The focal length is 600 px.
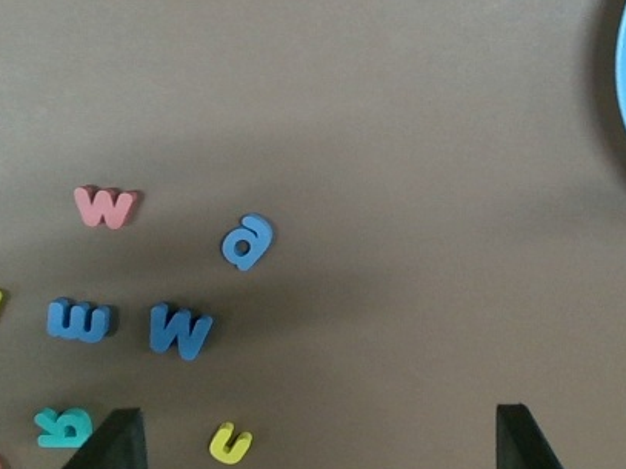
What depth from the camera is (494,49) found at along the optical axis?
0.336m

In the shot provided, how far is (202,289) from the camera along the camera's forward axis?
1.291 feet

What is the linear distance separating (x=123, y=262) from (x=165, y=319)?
4.5 centimetres

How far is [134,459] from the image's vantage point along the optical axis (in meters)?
0.150

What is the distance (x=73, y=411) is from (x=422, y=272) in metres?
0.253

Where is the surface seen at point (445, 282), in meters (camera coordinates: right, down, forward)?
(0.085, 0.030, 0.379)

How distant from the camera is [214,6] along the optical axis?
0.344m

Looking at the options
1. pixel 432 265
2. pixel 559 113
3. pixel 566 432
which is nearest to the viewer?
pixel 559 113

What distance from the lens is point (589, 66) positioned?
13.14 inches

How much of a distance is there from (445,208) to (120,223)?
0.201 metres

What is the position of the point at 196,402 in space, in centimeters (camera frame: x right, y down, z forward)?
(-7.8, 11.3, 41.7)

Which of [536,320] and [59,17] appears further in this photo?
[536,320]

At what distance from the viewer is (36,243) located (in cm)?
39.3

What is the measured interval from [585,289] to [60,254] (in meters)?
0.337

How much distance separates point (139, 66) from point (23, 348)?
0.204 metres

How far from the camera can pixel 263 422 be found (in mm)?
418

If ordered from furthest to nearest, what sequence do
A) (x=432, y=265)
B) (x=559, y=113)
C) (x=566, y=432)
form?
(x=566, y=432) → (x=432, y=265) → (x=559, y=113)

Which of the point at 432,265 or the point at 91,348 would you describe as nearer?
the point at 432,265

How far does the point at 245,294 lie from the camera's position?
39.2 cm

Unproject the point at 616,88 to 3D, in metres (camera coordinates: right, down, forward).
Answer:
(0.181, -0.087, 0.335)

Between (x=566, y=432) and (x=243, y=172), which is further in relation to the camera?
(x=566, y=432)

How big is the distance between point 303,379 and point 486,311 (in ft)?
0.424

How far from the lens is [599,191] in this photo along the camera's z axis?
1.161ft
